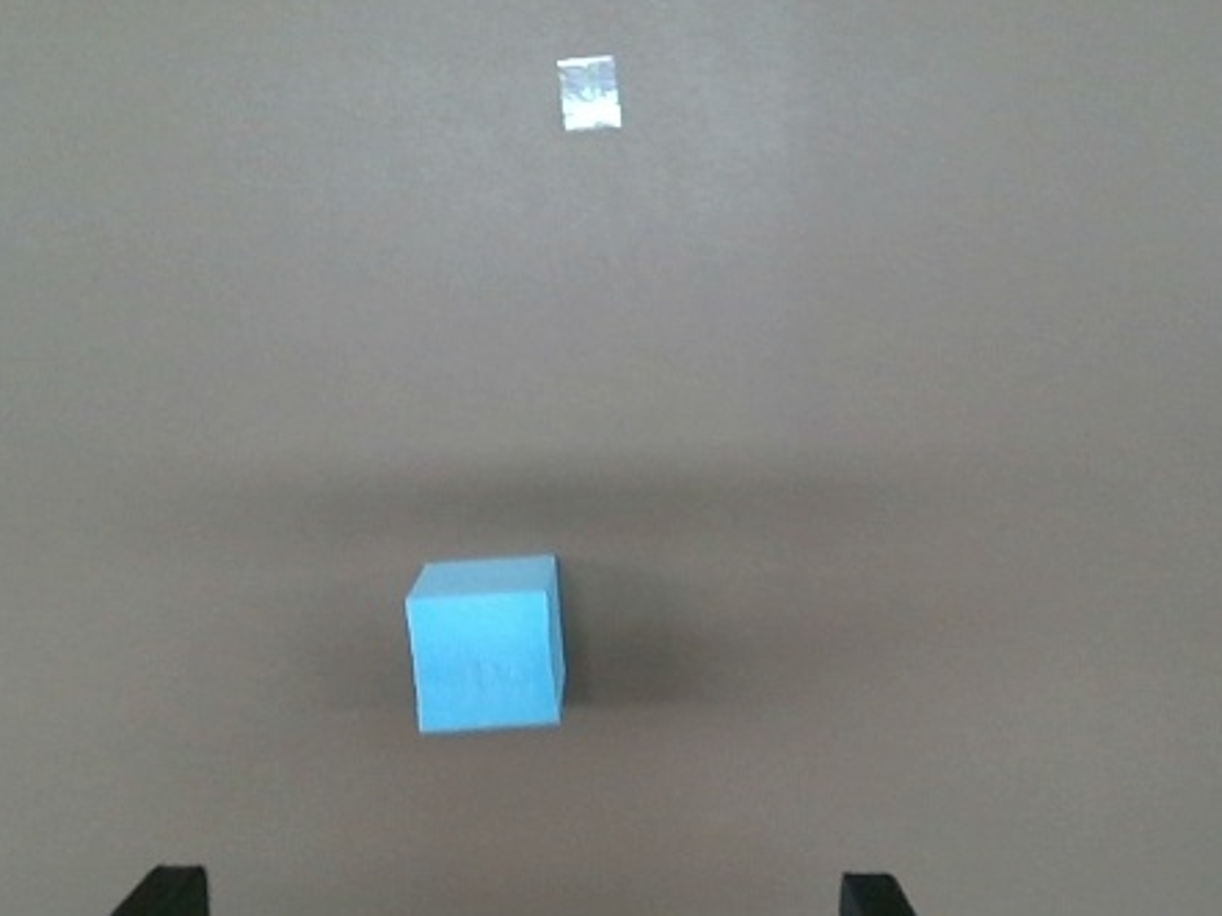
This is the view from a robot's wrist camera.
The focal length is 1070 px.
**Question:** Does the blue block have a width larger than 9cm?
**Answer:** no

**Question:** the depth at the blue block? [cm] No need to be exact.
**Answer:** roughly 45cm

